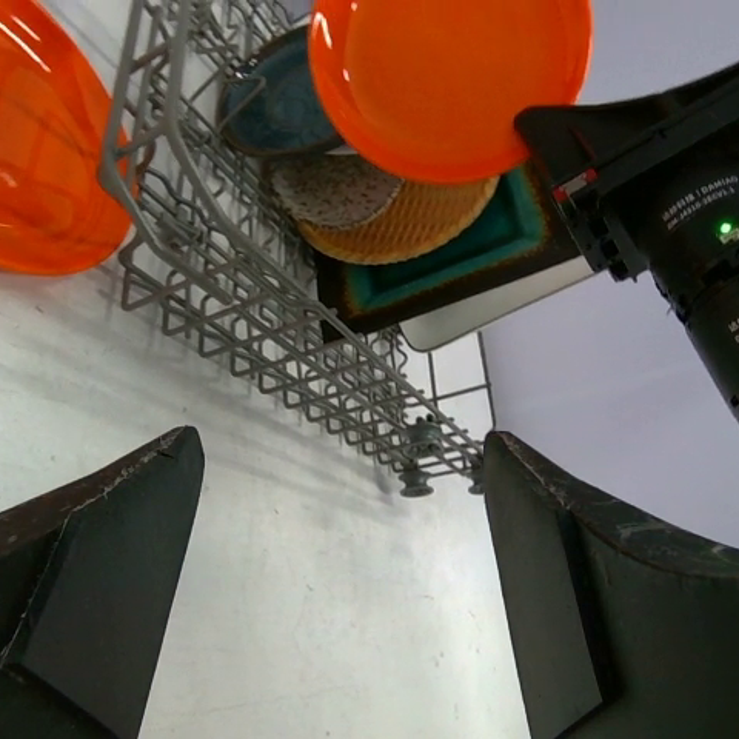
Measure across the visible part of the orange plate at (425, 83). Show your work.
Physical size: about 14.0 cm
Opposite edges: (317, 91), (579, 91)
Apparent size = 579 - 317 = 262 px
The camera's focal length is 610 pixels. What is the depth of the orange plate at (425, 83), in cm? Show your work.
Distance = focal length * physical size / apparent size = 610 * 14.0 / 262 = 32.6 cm
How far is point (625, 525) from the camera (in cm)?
8.5
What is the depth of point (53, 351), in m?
0.269
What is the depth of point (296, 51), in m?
0.463
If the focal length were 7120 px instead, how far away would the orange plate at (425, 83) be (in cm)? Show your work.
Distance = focal length * physical size / apparent size = 7120 * 14.0 / 262 = 380.5 cm
